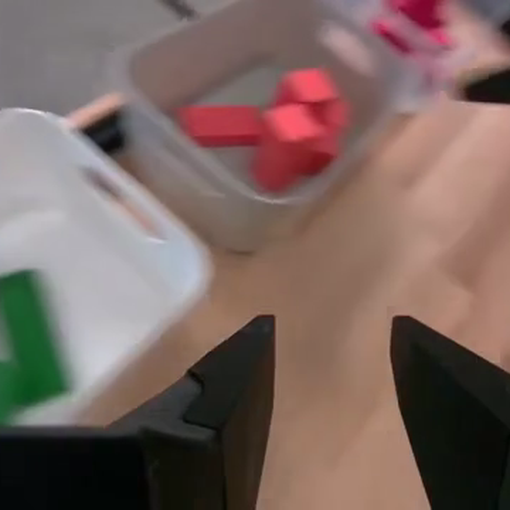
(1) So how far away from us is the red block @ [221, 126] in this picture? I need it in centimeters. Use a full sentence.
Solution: The red block @ [221, 126] appears at a camera distance of 35.1 cm.
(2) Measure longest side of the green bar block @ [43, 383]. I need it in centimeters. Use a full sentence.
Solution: End to end, the green bar block @ [43, 383] spans about 7.3 cm.
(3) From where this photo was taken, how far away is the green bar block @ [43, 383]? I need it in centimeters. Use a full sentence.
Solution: Along the camera's viewing axis, the green bar block @ [43, 383] is 24.1 cm out.
